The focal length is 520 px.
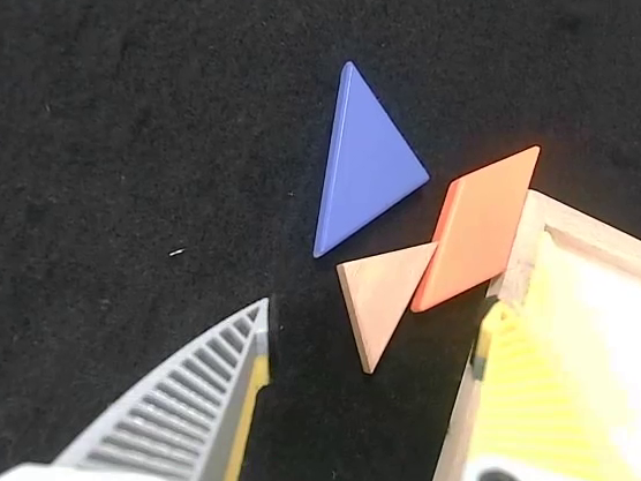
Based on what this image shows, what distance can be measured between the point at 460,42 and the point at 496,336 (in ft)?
0.398

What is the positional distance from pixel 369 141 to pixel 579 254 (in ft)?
0.285

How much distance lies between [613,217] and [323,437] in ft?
0.439

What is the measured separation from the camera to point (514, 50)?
7.88 inches

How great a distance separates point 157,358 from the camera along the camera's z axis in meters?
0.151

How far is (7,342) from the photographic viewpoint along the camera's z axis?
0.466 ft

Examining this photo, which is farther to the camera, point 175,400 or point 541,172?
point 541,172

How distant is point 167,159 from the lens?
6.35 inches

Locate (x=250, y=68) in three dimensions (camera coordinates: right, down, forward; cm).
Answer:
(-2.3, -5.7, 17.3)

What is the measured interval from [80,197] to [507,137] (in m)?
0.147

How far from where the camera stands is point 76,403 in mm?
144

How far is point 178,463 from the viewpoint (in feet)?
0.284

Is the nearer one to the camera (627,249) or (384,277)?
(384,277)

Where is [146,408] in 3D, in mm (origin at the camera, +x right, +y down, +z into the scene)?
(-32, 31, 97)

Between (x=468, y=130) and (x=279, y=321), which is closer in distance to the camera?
(x=279, y=321)

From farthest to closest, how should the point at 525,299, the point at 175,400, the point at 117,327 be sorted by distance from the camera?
1. the point at 525,299
2. the point at 117,327
3. the point at 175,400

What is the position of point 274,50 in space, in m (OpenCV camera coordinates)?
(-0.015, -0.064, 0.177)

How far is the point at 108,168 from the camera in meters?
0.156

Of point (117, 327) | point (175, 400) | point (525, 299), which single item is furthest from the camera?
point (525, 299)

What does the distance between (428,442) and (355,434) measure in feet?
0.080

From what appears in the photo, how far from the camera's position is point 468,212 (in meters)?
0.175

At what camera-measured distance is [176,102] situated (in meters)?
0.165

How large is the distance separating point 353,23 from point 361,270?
8.8cm
